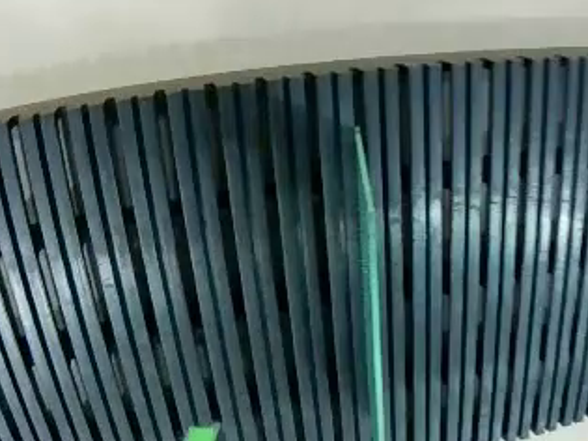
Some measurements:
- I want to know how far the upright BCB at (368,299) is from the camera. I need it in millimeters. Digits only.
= 234
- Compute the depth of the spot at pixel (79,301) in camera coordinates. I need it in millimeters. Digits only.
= 225
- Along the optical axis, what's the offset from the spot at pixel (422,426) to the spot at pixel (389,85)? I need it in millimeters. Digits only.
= -57
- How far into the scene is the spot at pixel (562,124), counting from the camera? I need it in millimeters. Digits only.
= 236
